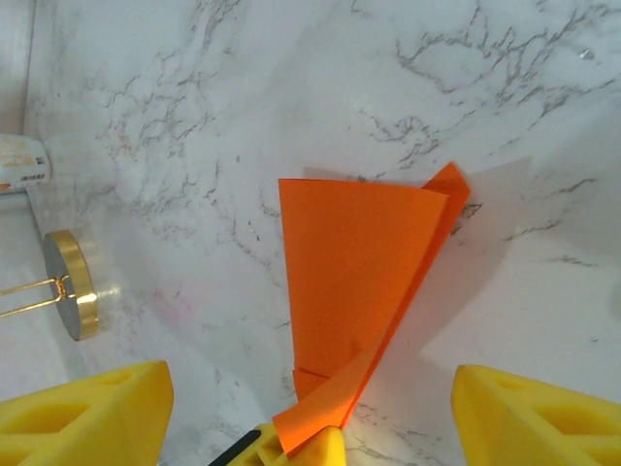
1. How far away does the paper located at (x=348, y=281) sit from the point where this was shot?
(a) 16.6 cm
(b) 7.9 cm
a
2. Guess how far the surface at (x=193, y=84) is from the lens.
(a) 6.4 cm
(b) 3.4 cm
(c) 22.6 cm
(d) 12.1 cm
c
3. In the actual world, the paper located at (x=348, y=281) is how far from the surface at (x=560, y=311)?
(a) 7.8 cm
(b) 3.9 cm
a
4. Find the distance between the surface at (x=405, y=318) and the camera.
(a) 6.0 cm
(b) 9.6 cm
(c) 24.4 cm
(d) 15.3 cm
d
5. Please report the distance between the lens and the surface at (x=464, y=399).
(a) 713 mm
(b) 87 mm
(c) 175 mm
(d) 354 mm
b
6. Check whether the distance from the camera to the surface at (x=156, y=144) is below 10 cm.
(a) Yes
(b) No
b
